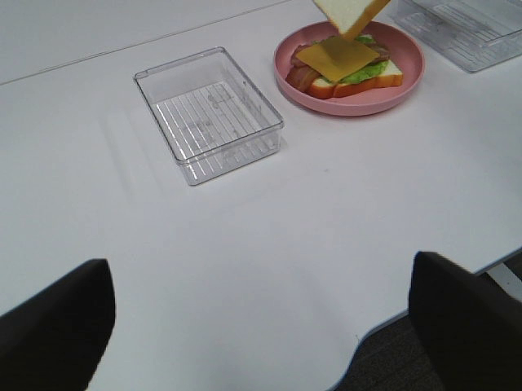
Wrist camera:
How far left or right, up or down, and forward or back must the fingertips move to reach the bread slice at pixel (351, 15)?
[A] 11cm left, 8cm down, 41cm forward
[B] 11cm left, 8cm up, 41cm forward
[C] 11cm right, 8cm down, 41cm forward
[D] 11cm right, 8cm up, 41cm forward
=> D
